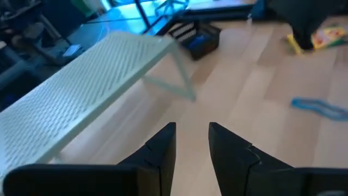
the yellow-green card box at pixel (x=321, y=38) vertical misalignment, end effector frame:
Up 2.0 inches.
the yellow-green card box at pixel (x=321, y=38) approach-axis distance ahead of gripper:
12.4 inches.
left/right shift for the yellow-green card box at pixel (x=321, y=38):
Right 12.3 inches.
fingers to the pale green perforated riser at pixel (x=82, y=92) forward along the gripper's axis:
7.2 inches.
